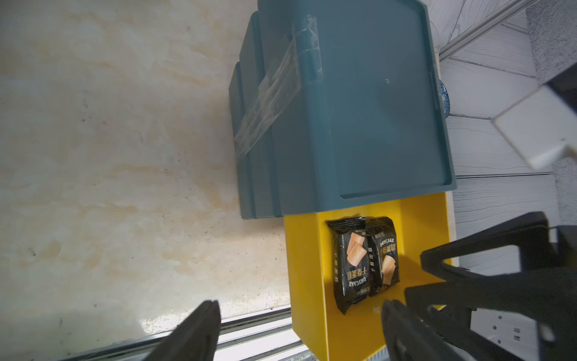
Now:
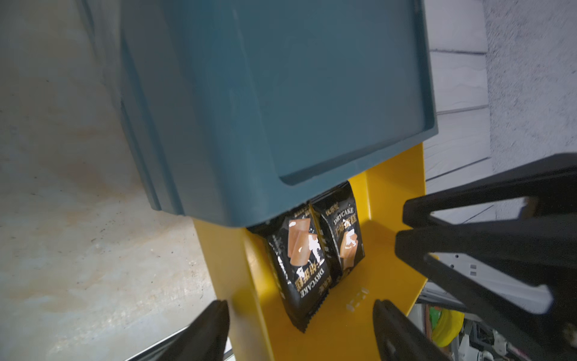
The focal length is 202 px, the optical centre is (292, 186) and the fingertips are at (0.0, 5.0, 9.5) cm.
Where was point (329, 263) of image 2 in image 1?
[371, 275]
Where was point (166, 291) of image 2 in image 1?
[237, 281]
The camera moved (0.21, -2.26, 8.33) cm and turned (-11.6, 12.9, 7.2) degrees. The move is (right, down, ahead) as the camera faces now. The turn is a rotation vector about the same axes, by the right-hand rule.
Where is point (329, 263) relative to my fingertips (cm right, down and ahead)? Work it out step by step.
Match in image 1: (371, 275)
Lens distortion: small
Corrected for the turn = (371, 275) rotated by (11.6, -12.9, -7.2) degrees = (326, 219)
Parallax in y = 219 − 263 = -44 px
Pixels from centre = 219 − 186 = 33 px
Depth = (focal length × move down − pixels from centre × move ahead) / parallax = (202 × (-2.26) − 33 × 8.33) / (-44) = (-456.52 − 274.89) / (-44) = -731.41 / (-44) = 16.6 cm
Right of the camera ≈ 3.1 cm
Down from the camera ≈ 5.9 cm
Offset = (right, down, depth) − fingertips = (3.1, 5.9, 16.6) − (0.0, 5.0, 9.5) = (3.1, 0.9, 7.1) cm
Would the fingertips close on that exact spot? no
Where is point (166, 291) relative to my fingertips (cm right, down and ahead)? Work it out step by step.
Match in image 1: (237, 281)
Lens distortion: small
Corrected for the turn = (237, 281) rotated by (11.6, -12.9, -7.2) degrees = (201, 249)
Parallax in y = 249 − 291 = -42 px
Pixels from centre = 249 − 186 = 63 px
Depth = (focal length × move down − pixels from centre × move ahead) / parallax = (202 × (-2.26) − 63 × 8.33) / (-42) = (-456.52 − 524.79) / (-42) = -981.31 / (-42) = 23.4 cm
Right of the camera ≈ -14.6 cm
Down from the camera ≈ 11.4 cm
Offset = (right, down, depth) − fingertips = (-14.6, 11.4, 23.4) − (0.0, 5.0, 9.5) = (-14.6, 6.4, 13.9) cm
Would the fingertips close on that exact spot? no
